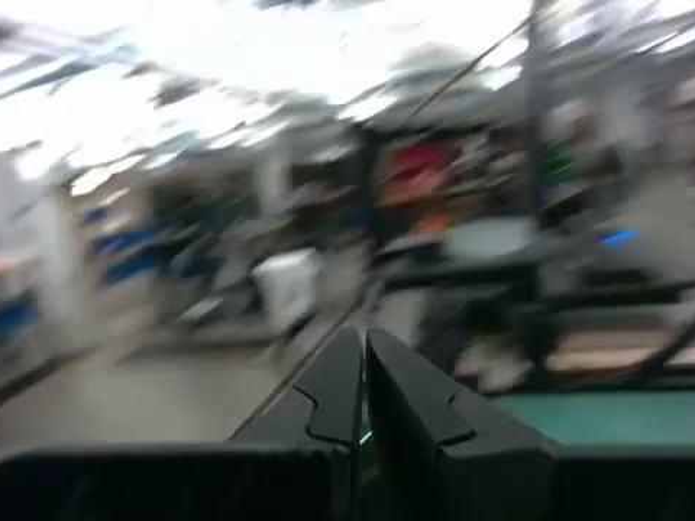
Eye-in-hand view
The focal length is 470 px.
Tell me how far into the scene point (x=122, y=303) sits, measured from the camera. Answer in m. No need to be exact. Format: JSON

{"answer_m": 4.5}

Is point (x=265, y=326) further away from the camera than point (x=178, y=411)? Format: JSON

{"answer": true}

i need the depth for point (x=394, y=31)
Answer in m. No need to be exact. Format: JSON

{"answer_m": 4.4}

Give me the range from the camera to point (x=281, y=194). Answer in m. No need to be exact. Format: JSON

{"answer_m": 4.6}

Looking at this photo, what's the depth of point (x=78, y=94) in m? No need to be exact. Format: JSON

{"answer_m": 4.2}

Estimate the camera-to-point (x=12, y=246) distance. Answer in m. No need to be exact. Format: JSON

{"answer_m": 3.9}

